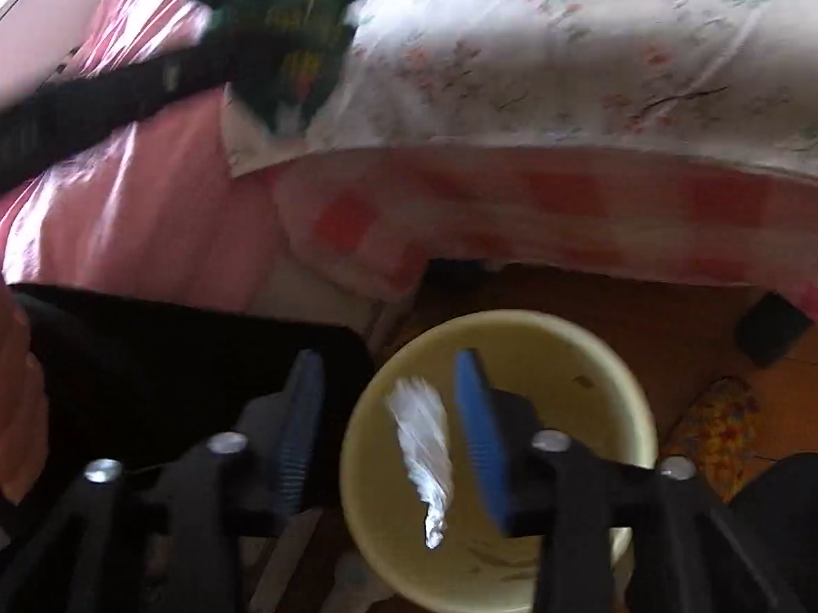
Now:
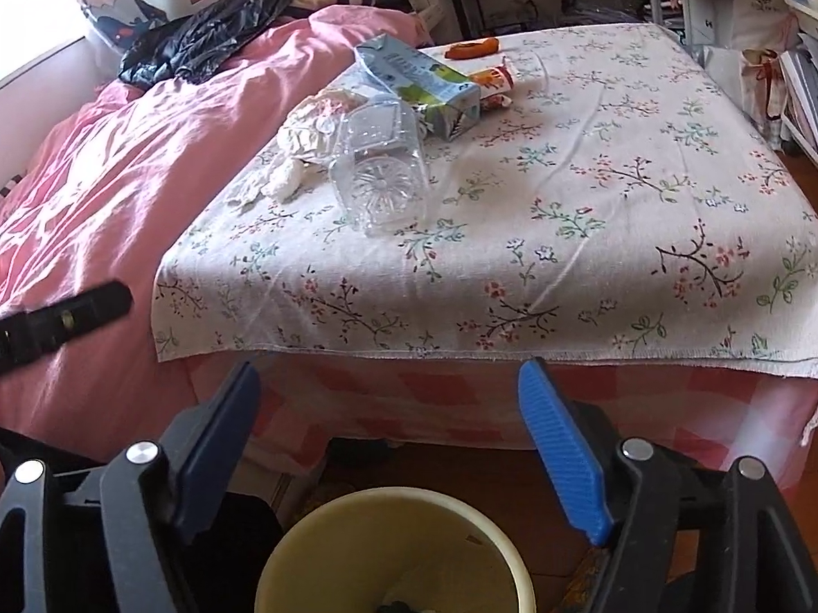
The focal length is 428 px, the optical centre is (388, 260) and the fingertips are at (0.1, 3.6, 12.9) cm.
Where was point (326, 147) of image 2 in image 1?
out of view
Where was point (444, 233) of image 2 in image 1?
out of view
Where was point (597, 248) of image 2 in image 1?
[771, 22]
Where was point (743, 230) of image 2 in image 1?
out of view
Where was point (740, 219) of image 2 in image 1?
out of view
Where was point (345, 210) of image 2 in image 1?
out of view
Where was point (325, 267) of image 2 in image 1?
[435, 29]
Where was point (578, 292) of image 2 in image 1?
[750, 72]
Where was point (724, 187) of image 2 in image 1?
out of view
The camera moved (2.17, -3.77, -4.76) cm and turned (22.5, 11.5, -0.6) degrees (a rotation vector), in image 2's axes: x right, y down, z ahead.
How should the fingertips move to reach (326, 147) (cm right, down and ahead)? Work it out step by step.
Same point in image 1: out of view, so can't triangulate
Depth by eye: about 35.3 cm
Right of the camera: about -5.3 cm
Down from the camera: about -9.6 cm
From the fingertips = (right, down, depth) - fingertips = (-5.3, -9.6, 35.3) - (0.1, 3.6, 12.9) = (-5.4, -13.2, 22.4) cm
Between the fingers? no
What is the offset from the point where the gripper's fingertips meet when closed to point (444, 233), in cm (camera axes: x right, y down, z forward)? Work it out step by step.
Same point in image 1: out of view, so can't triangulate
Depth by eye: about 25.0 cm
Right of the camera = (x - centre x) * depth / focal length = (444 - 388) * 25.0 / 428 = 3.3 cm
Down from the camera = (y - centre y) * depth / focal length = (233 - 260) * 25.0 / 428 = -1.6 cm
From the fingertips = (right, down, depth) - fingertips = (3.3, -1.6, 25.0) - (0.1, 3.6, 12.9) = (3.2, -5.2, 12.1) cm
Between the fingers? no
